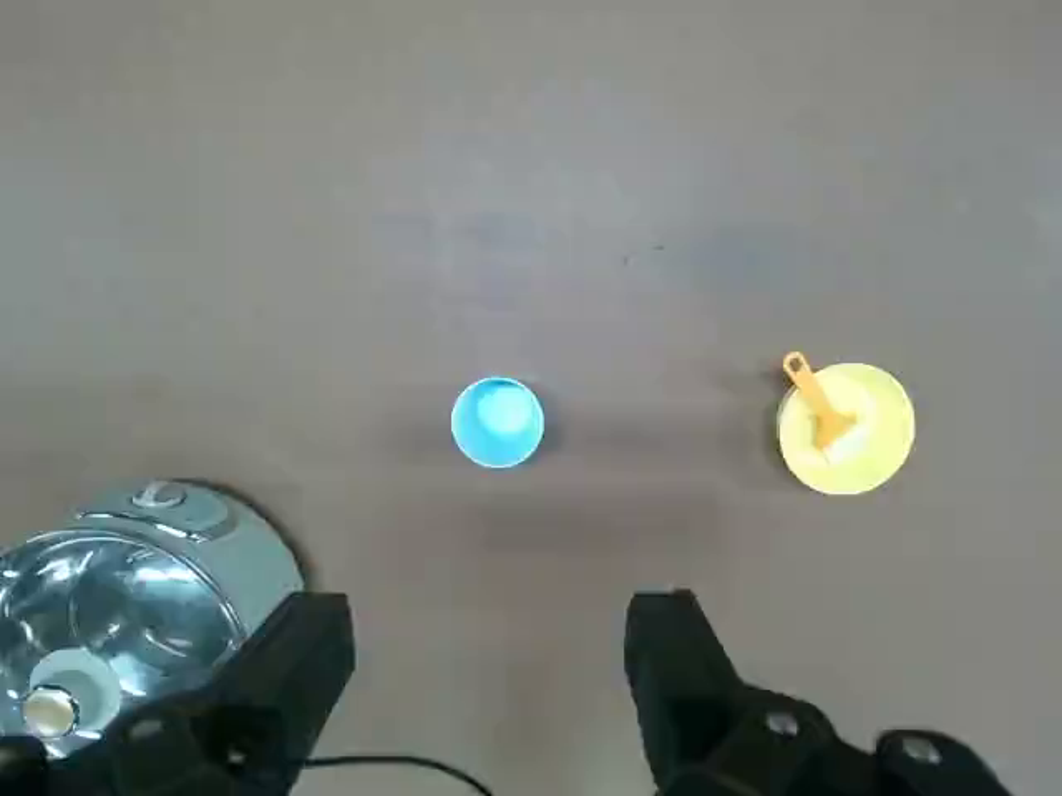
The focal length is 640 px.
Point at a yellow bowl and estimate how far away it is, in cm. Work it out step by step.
Location: (872, 451)
Edges: (847, 364), (847, 493)
Size in the image = 493 - 364 = 129 px
Actual size ≈ 11.7 cm
Depth = focal length * actual size / size in the image = 640 * 11.7 / 129 = 58.0 cm
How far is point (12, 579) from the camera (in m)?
0.55
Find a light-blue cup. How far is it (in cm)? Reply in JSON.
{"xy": [495, 422], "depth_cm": 60.3}
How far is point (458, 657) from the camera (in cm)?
65.4
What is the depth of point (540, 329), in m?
0.60
